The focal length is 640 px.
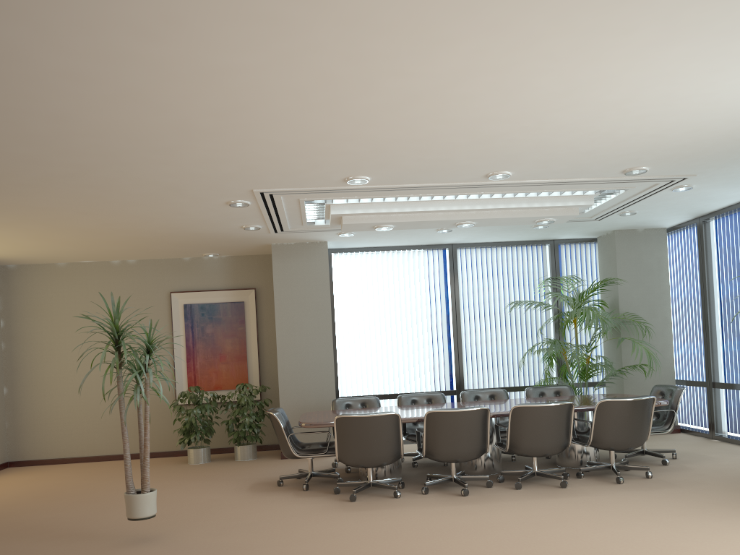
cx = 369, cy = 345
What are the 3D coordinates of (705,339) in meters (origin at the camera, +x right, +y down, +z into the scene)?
(4.59, -0.08, 8.72)

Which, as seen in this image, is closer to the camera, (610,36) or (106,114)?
(610,36)

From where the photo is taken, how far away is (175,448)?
976 cm

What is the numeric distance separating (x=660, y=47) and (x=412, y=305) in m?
6.53

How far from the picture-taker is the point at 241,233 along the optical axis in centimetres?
817

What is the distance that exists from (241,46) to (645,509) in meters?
4.63

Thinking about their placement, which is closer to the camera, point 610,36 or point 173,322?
point 610,36

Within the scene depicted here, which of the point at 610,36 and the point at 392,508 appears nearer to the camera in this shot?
the point at 610,36

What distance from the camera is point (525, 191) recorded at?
6693mm

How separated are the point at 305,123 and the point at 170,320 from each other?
6083 mm

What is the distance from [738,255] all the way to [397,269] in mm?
4627

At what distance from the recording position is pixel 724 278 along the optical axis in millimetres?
8390

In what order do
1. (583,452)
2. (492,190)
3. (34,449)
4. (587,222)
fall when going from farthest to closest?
1. (34,449)
2. (587,222)
3. (583,452)
4. (492,190)

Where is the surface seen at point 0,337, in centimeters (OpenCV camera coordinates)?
(-554, -11, 955)

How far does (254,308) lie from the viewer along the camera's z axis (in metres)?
9.82

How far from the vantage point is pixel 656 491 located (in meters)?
5.92

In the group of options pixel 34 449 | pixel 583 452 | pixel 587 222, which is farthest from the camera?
pixel 34 449

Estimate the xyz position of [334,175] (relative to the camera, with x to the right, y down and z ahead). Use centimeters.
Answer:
(-32, -153, 574)

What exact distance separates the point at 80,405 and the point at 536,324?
23.4ft

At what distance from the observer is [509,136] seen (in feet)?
16.1

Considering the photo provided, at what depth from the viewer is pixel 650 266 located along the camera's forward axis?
941cm

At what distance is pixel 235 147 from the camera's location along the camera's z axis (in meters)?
4.83

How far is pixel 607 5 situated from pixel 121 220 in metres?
5.59
